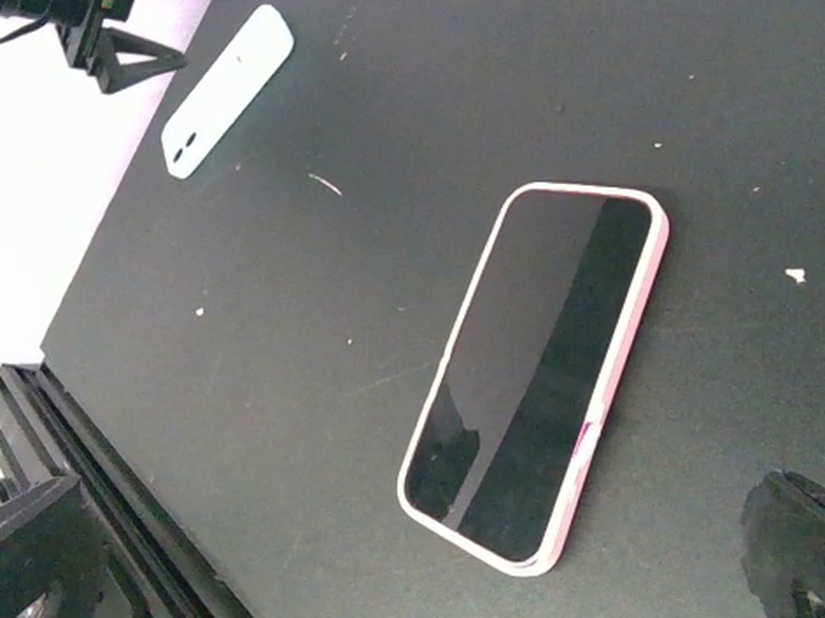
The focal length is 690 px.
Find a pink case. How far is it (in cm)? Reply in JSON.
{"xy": [540, 564], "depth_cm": 24.0}
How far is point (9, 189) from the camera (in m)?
0.656
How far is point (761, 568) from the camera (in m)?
0.090
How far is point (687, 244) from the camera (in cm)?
25.8
